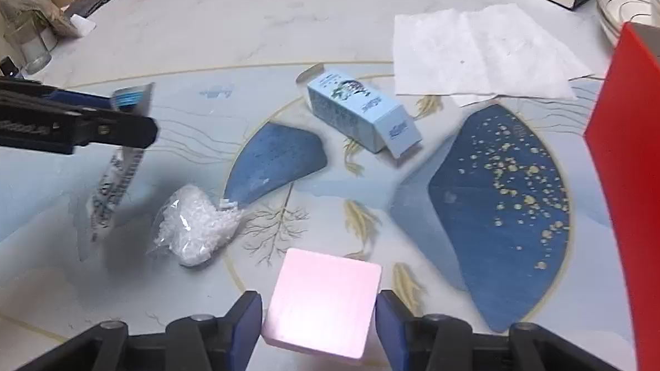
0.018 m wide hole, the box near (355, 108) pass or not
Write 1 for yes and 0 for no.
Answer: 0
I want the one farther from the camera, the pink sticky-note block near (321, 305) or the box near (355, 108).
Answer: The box is deeper.
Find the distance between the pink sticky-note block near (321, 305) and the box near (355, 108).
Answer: approx 0.170 m
